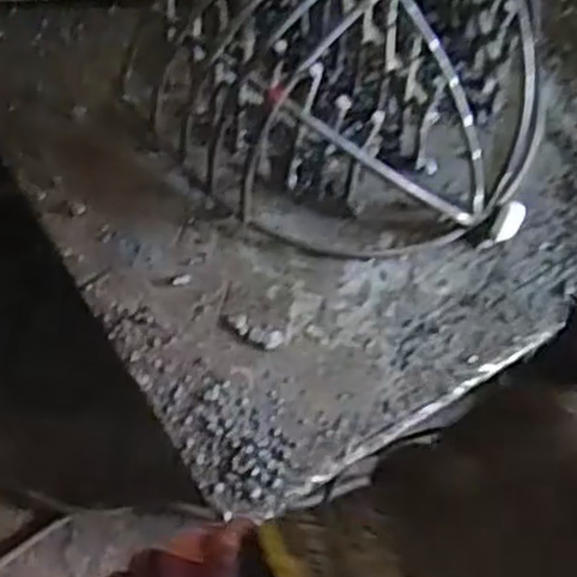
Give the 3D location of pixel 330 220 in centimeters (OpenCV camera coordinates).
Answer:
(2.3, -3.8, 48.4)

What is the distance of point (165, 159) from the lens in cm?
48.8

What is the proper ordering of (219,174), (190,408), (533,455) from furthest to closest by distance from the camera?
1. (219,174)
2. (190,408)
3. (533,455)

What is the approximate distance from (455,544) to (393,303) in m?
0.22

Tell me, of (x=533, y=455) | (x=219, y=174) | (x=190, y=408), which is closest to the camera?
(x=533, y=455)

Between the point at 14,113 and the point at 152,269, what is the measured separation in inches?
5.28

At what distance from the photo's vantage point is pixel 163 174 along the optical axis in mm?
486

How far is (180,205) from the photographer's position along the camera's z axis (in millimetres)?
481

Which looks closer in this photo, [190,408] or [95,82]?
[190,408]

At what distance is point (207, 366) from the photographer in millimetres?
447

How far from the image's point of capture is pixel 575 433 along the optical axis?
268 mm

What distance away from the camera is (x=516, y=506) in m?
0.26

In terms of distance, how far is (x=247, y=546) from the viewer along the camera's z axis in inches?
10.99

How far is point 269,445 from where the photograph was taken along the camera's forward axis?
435 mm

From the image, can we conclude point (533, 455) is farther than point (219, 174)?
No

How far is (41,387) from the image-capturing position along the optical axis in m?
1.37

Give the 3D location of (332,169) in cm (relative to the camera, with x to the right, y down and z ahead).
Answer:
(2.3, -6.7, 47.8)

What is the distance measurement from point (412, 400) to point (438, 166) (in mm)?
139

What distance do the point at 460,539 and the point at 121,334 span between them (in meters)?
0.24

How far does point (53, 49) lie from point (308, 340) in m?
0.24

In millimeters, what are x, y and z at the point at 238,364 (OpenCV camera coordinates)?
(-27, 40, 450)

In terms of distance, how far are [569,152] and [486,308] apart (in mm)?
113
